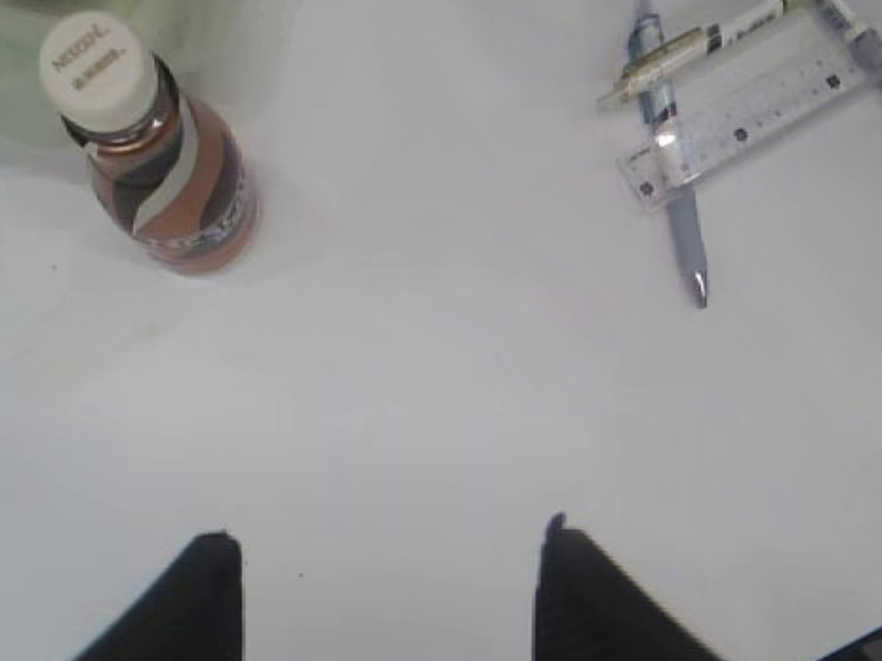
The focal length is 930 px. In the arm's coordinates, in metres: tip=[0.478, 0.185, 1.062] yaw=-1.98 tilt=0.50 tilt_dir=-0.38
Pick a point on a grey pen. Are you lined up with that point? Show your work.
Grey pen: at (860, 40)
Going straight down, the gripper lands at: (389, 509)
Gap right in the picture ≈ 0.214 m
Gap up in the picture ≈ 0.217 m
Picture right, in the arm's axes = (cos(yaw), sin(yaw)) = (cos(-1.98), sin(-1.98)) = (-0.398, -0.917)
Picture up, in the arm's axes = (-sin(yaw), cos(yaw)) = (0.917, -0.398)
Move = gap right × picture right + gap up × picture up = 0.214 × (-0.398, -0.917) + 0.217 × (0.917, -0.398) = (0.114, -0.283) m
Target = tip + move = (0.478, 0.185) + (0.114, -0.283) = (0.592, -0.098) m
Distance to move = √(0.114² + (-0.283)²) = 0.305 m
Lined up (within 0.02 m)? 0.305 ≥ 0.02, so no
